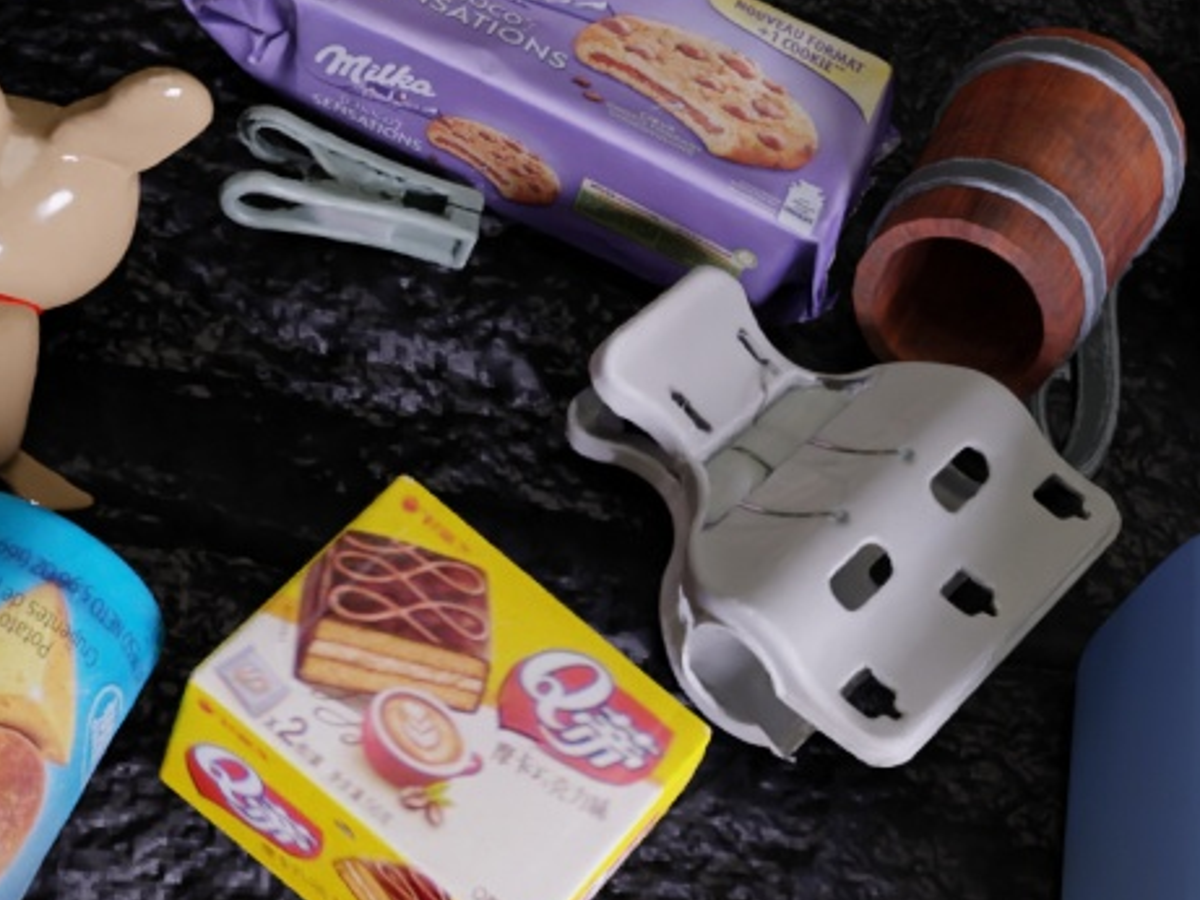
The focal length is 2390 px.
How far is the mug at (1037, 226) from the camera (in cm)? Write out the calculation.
Edge pixels: (1133, 54), (975, 372)
Actual span ≈ 11.1 cm
Span in pixels = √((1133 − 975)² + (372 − 54)²) = 355 px
Depth = focal length × actual span / span in pixels = 2390 × 11.1 / 355 = 74.7 cm
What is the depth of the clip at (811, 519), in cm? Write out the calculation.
Edge pixels: (616, 330), (989, 676)
Actual span ≈ 14.6 cm
Span in pixels = √((989 − 616)² + (676 − 330)²) = 509 px
Depth = focal length × actual span / span in pixels = 2390 × 14.6 / 509 = 68.6 cm
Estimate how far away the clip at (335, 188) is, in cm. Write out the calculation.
Edge pixels: (229, 177), (475, 247)
Actual span ≈ 7.5 cm
Span in pixels = √((475 − 229)² + (247 − 177)²) = 256 px
Depth = focal length × actual span / span in pixels = 2390 × 7.5 / 256 = 70.0 cm
